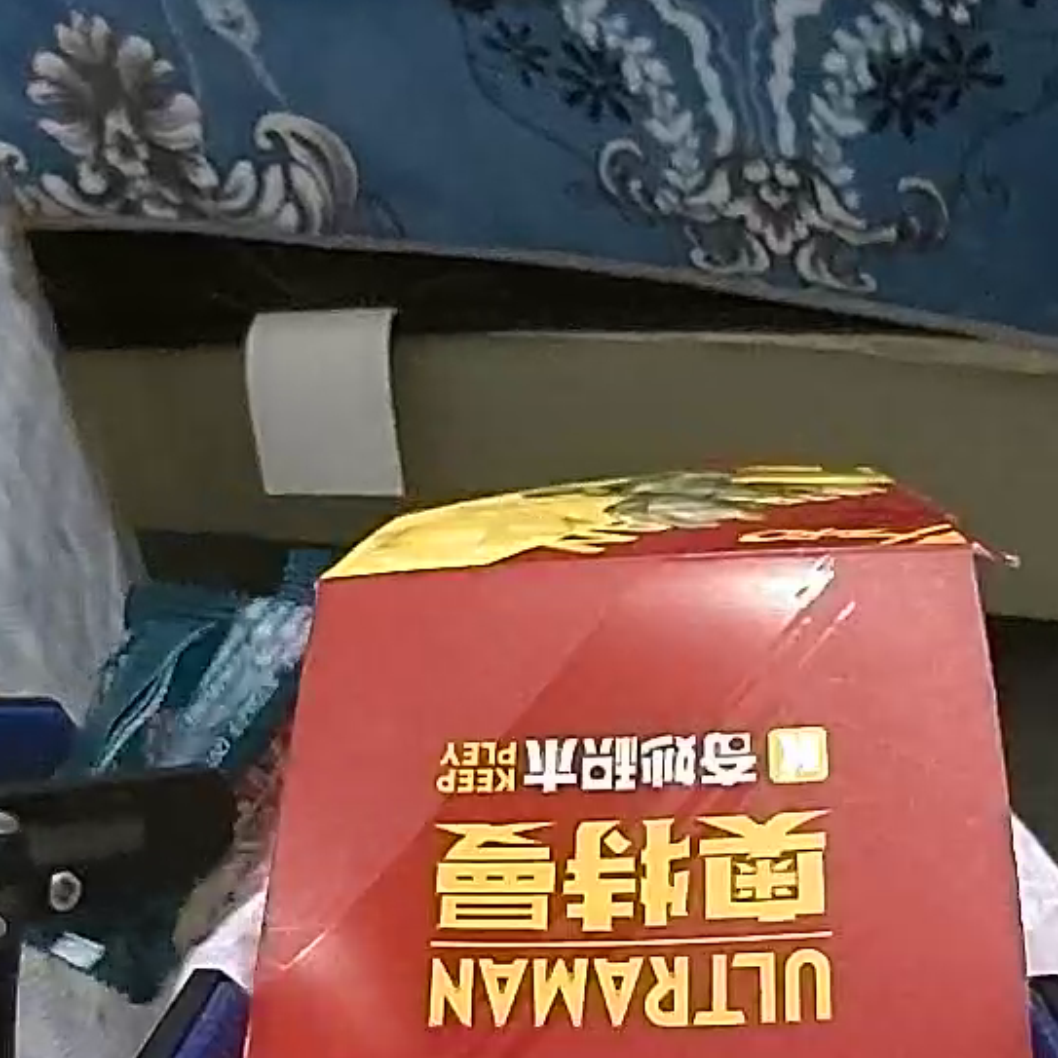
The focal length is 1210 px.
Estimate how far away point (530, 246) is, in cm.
49.2
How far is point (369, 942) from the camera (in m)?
0.12
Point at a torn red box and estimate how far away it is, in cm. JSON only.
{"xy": [638, 1049], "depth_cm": 11.3}
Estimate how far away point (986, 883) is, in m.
0.12
